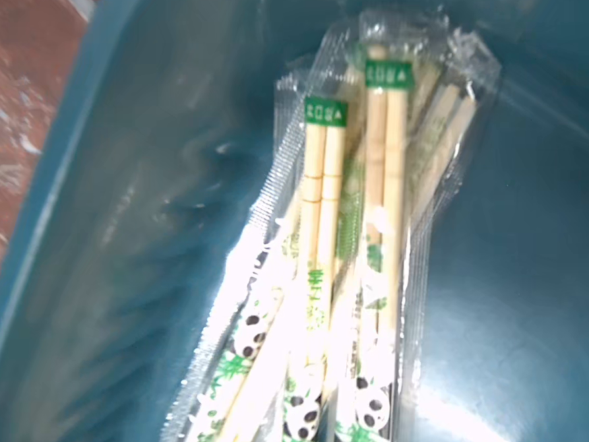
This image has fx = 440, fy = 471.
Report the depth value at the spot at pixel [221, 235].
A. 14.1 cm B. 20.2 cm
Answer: A.
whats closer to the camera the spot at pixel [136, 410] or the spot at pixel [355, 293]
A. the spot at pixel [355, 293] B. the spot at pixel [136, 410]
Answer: A.
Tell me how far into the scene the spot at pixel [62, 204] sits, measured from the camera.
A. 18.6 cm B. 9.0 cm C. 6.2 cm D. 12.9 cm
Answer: B.
